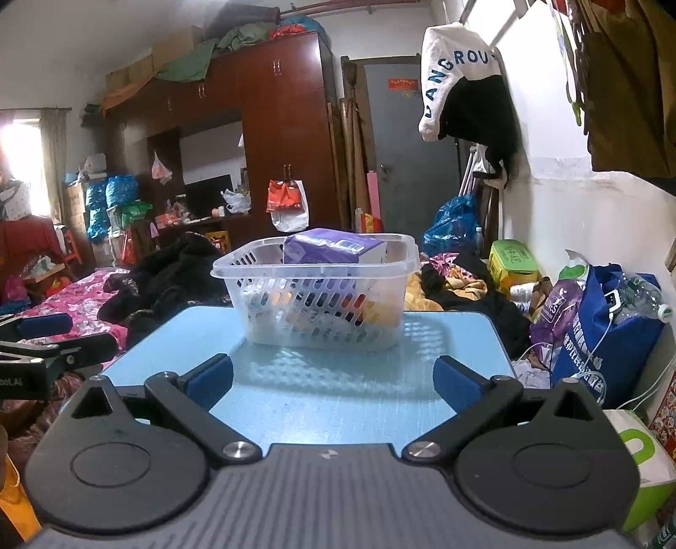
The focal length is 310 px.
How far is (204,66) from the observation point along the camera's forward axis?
226.0 cm

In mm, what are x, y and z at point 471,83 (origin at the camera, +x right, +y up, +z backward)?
(625, 906, -1120)

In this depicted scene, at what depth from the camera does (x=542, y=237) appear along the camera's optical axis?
1051 millimetres

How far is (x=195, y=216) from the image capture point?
302.9cm

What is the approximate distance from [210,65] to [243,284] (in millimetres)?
2941

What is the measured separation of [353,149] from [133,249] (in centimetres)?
232.4

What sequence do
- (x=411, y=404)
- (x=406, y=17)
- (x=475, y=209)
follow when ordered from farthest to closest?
(x=406, y=17) → (x=475, y=209) → (x=411, y=404)

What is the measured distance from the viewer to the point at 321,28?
2.27 meters

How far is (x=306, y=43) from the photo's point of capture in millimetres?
2094

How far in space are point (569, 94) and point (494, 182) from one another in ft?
3.74

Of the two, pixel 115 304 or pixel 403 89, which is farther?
pixel 403 89

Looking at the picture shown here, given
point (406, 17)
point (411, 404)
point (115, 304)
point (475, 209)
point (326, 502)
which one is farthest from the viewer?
point (406, 17)

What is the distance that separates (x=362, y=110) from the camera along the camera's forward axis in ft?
8.51

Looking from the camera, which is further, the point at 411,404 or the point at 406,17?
the point at 406,17

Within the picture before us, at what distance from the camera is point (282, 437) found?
288mm

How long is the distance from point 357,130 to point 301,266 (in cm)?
268.3

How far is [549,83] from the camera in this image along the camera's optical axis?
0.74 m

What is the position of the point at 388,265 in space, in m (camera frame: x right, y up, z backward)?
(0.064, 0.021, -0.368)

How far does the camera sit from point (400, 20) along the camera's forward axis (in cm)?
226.4

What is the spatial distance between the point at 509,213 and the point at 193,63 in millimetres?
2976

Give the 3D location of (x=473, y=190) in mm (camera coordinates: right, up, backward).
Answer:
(861, 571, -1747)

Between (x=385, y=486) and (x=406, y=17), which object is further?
(x=406, y=17)

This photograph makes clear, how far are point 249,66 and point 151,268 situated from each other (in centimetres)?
198.9
